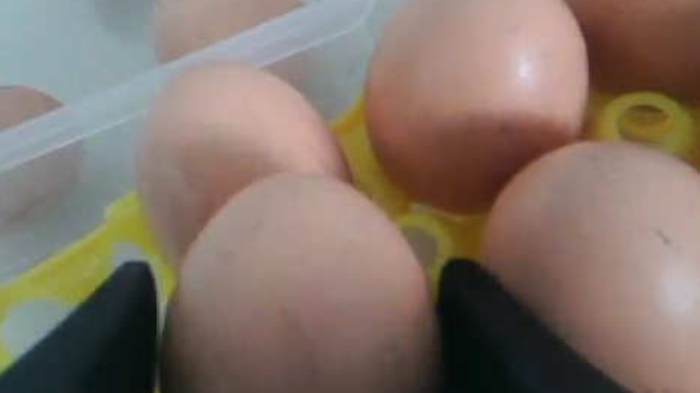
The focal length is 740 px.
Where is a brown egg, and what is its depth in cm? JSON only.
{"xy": [301, 353], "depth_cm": 8.9}
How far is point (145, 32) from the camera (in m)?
0.265
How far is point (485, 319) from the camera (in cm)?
9.7
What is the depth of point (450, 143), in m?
0.132
